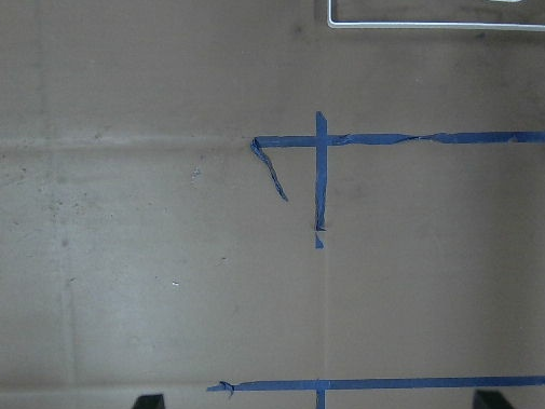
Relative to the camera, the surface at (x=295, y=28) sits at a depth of 46 centimeters.
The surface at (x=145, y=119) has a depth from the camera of 47 centimeters.
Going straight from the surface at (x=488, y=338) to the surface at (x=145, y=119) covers 39 centimeters.
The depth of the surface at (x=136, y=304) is 49 centimeters.
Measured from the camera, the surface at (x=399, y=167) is 47 centimeters away.
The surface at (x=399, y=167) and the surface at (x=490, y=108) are 10 centimeters apart.
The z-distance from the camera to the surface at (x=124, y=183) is 47 centimeters.
